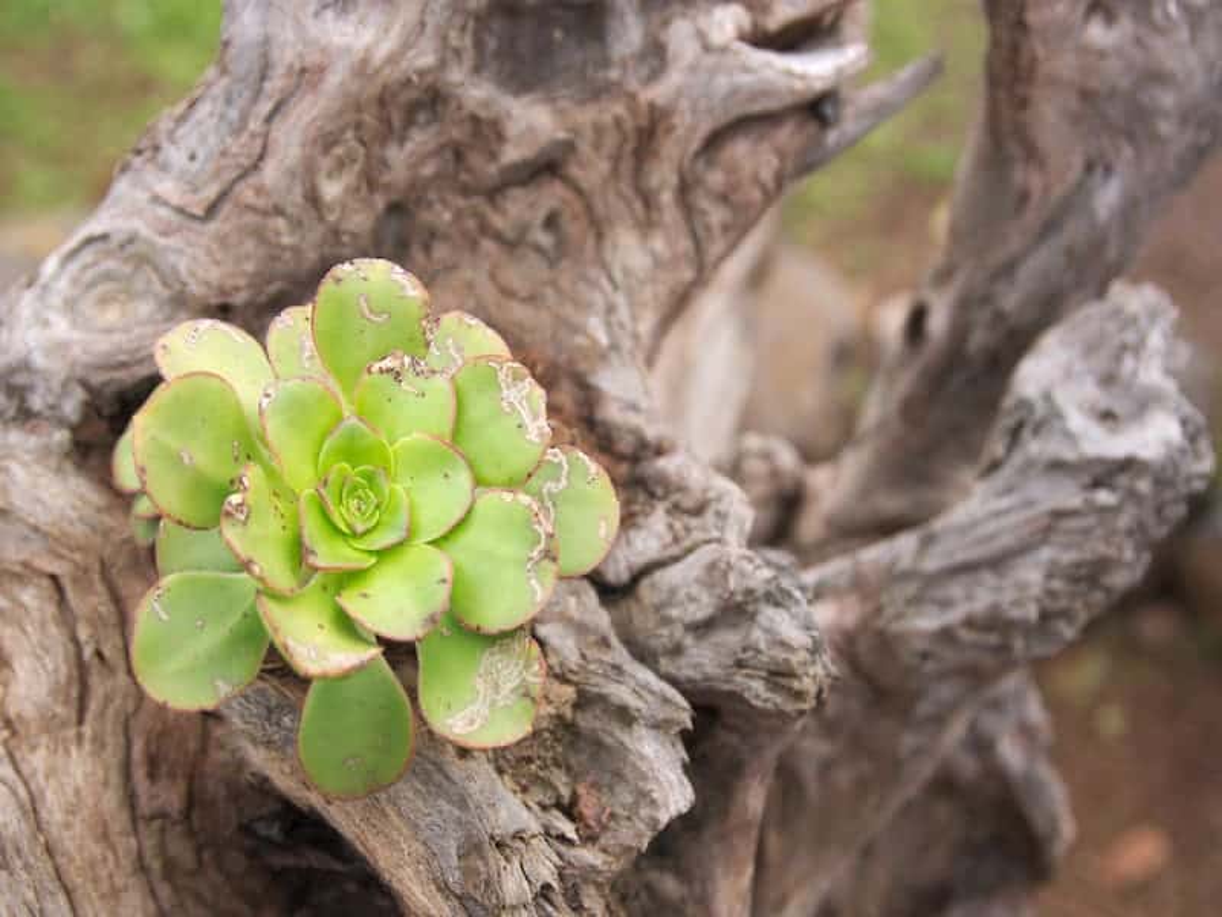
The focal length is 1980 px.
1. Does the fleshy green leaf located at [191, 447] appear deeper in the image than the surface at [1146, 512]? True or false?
False.
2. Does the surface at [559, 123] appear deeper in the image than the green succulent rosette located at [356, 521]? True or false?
True.
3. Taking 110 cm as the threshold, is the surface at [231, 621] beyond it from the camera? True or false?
False.
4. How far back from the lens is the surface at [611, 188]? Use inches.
Approximately 24.9 in.
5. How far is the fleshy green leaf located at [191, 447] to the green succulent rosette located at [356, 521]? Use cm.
Approximately 4.3 cm.
